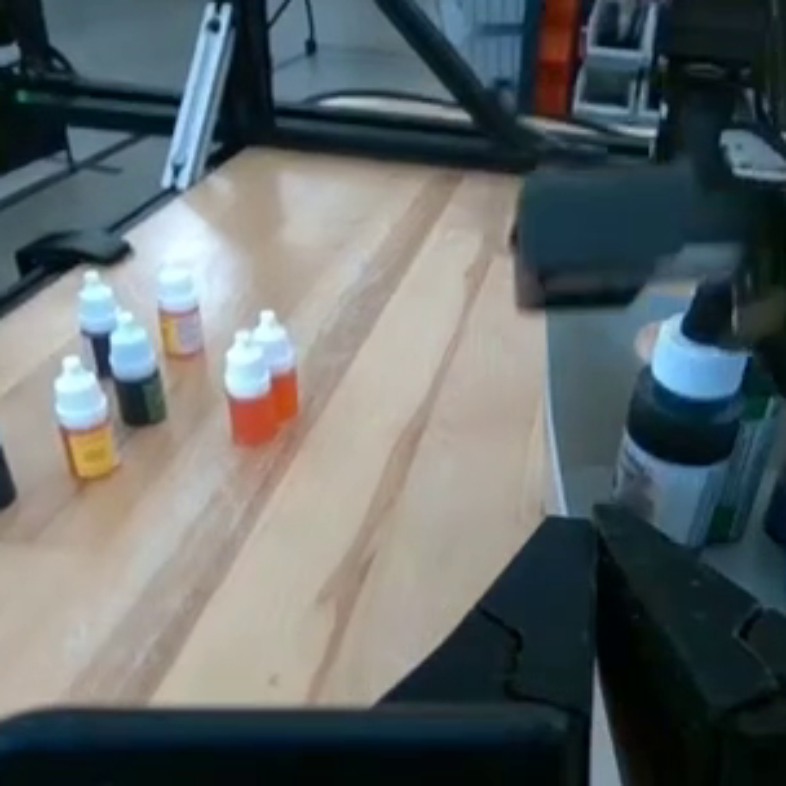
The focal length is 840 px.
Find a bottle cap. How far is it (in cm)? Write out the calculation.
Position in the image: (241, 360)
Edges: (248, 332), (248, 396)
Size in the image = 396 − 332 = 64 px
Actual size ≈ 2.6 cm
Depth = focal length × actual size / size in the image = 840 × 2.6 / 64 = 34.1 cm
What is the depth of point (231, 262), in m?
0.49
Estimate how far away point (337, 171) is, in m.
0.64
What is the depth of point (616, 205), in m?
0.15
